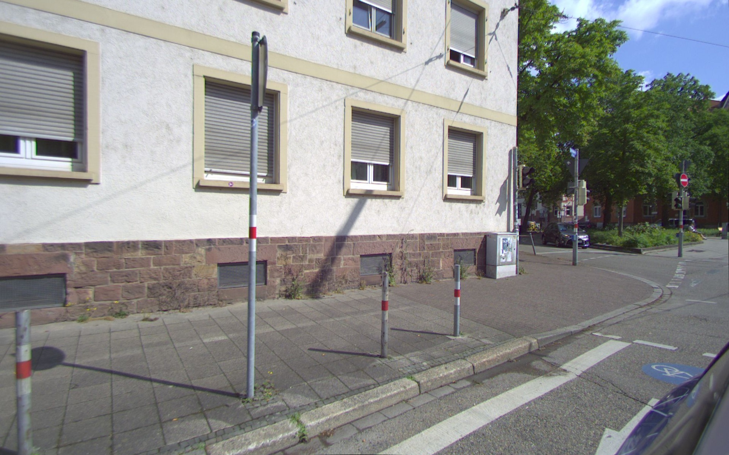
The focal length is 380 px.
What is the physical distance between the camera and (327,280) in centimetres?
690

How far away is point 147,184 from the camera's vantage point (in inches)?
213

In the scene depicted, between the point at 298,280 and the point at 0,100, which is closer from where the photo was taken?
the point at 0,100

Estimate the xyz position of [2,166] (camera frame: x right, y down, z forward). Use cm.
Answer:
(-445, -68, 470)

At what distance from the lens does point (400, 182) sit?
8.03m

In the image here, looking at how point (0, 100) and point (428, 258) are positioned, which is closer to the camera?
point (0, 100)

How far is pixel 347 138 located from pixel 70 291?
4883mm

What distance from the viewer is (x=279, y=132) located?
6.50 meters

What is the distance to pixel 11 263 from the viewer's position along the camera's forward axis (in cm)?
457

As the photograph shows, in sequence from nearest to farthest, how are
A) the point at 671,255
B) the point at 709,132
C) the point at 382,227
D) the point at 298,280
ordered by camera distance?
the point at 298,280 < the point at 382,227 < the point at 671,255 < the point at 709,132

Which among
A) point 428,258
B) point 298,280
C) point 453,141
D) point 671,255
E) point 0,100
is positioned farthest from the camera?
point 671,255

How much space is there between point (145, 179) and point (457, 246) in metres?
6.53

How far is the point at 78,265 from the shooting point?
16.1 ft

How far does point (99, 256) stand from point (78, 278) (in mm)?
355

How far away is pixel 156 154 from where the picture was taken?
5.48 m

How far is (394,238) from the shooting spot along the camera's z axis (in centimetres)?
786

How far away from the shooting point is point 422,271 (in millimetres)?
8300

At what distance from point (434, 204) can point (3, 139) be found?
7352 mm

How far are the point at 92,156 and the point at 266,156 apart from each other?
2470 mm

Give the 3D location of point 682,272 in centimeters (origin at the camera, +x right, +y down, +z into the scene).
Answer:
(1011, 147, 1179)

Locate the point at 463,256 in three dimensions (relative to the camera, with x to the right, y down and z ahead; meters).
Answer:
(2.49, 0.76, 9.07)

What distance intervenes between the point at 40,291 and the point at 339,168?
15.6ft

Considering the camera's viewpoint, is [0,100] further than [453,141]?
No
